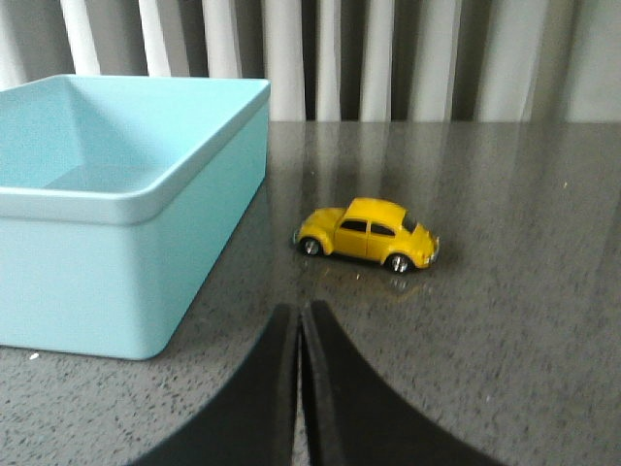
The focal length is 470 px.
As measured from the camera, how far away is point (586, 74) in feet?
2.34

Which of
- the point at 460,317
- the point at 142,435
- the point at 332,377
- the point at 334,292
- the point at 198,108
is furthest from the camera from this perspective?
the point at 198,108

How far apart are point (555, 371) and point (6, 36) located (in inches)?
33.20

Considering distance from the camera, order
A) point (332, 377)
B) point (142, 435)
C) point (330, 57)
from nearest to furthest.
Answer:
1. point (332, 377)
2. point (142, 435)
3. point (330, 57)

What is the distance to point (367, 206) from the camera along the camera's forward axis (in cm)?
36.6

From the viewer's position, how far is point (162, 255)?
248 mm

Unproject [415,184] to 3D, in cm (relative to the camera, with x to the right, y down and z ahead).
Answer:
(11.4, -2.9, 52.1)

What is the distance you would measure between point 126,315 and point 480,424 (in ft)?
0.61

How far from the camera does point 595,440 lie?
0.23 metres

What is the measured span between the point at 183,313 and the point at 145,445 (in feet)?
0.29

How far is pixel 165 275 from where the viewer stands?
0.26 meters

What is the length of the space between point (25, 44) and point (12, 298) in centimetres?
65.9

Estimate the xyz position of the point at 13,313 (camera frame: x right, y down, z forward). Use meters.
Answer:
(-0.160, 0.055, 0.258)

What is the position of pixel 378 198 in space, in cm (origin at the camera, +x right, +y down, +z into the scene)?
(6.9, -1.3, 48.6)

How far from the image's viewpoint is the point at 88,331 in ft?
0.85

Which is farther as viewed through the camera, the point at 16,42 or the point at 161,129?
the point at 16,42

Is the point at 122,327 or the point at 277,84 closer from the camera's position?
the point at 122,327

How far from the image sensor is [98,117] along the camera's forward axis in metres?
0.54

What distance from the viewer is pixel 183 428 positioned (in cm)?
6.6

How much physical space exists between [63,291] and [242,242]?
6.65 inches

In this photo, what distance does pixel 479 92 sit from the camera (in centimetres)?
74.3

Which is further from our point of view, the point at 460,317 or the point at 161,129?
the point at 161,129

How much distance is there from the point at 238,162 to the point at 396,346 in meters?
0.20
